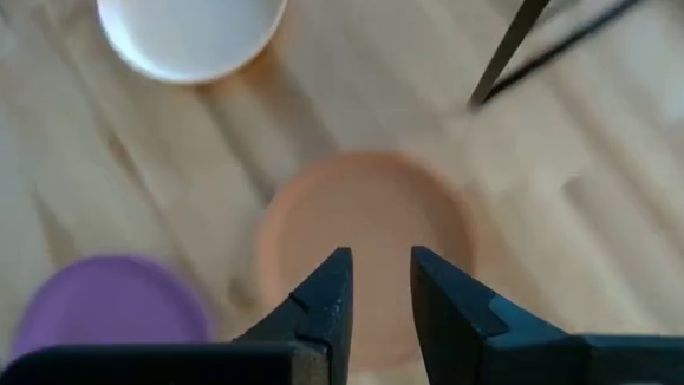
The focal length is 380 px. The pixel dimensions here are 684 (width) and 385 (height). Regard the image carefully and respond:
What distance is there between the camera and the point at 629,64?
31.9 cm

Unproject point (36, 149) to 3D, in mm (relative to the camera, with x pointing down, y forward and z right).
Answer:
(-44, 389, -310)

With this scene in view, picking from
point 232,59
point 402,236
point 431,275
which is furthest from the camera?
point 232,59

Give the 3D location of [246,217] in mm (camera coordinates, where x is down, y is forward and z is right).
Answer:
(24, 356, -88)

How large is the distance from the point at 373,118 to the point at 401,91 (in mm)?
34

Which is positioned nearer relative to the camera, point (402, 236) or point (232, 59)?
point (402, 236)

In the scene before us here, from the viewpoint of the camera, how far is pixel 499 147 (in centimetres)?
33.0

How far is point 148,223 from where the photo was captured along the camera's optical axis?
14.49 inches

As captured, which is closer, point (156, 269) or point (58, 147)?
point (156, 269)

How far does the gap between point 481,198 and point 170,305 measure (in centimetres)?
29.9

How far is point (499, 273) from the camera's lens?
1.063 feet

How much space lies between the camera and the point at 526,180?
32.5cm

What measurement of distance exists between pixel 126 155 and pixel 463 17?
0.34 m

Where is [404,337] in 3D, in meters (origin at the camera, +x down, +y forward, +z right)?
(0.125, 0.329, 0.054)

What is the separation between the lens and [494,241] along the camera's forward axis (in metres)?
0.33

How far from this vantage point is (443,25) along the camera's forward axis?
1.124 ft

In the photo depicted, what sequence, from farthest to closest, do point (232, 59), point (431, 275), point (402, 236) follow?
point (232, 59) > point (402, 236) > point (431, 275)

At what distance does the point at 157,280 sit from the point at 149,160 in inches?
4.54

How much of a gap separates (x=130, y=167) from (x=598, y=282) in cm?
43.6

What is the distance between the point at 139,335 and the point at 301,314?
14.41 inches

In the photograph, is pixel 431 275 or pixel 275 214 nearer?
pixel 431 275

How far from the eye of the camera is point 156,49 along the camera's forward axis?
14.88 inches

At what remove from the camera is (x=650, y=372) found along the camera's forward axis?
0.115 ft
